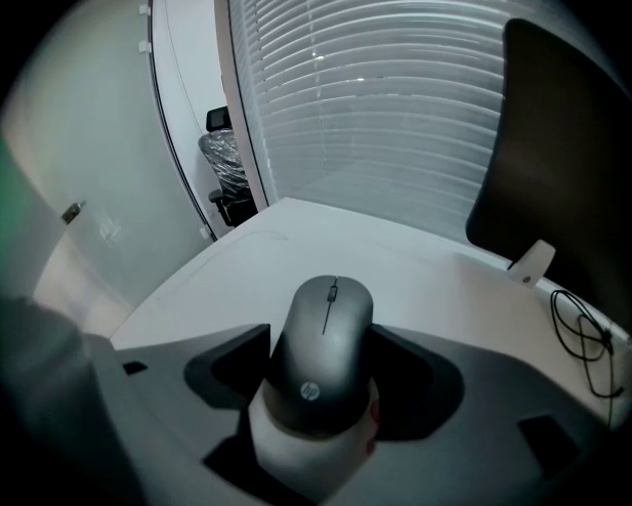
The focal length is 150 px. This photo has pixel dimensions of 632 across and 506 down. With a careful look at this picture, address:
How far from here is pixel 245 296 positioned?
0.144 metres

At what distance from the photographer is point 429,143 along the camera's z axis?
134 mm

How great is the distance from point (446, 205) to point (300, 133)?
9.78 inches

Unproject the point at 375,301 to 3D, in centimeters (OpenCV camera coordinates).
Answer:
(5.2, 4.3, 12.7)

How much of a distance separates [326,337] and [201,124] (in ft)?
5.224

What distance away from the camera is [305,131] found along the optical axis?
0.217m

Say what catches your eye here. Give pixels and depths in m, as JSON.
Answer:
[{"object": "dark grey mouse", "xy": [323, 349], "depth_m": 0.079}]

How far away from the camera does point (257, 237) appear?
215 mm

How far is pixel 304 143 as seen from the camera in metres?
0.233

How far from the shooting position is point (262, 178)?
0.328 metres

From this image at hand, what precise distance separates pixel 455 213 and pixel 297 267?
8.26 inches

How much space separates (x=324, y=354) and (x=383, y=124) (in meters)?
0.243

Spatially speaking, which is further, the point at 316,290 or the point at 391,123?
the point at 391,123

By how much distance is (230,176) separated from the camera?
100.9 cm

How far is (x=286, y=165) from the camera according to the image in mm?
287

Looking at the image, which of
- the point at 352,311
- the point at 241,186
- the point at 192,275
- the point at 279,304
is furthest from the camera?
the point at 241,186

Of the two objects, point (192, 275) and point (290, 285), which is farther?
point (192, 275)

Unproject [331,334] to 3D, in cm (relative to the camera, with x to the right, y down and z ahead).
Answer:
(0.9, 4.8, 8.5)
